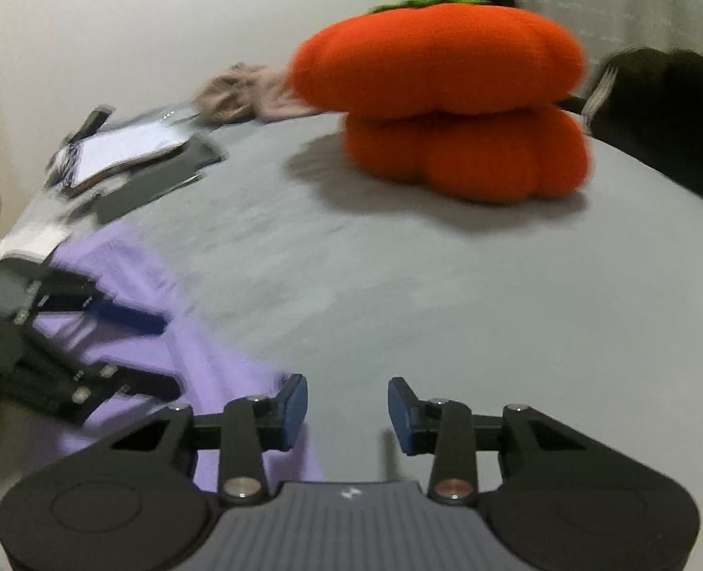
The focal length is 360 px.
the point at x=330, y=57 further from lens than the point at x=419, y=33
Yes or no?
yes
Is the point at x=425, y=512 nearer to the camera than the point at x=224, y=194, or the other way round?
point at x=425, y=512
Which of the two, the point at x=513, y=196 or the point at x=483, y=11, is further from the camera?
point at x=513, y=196
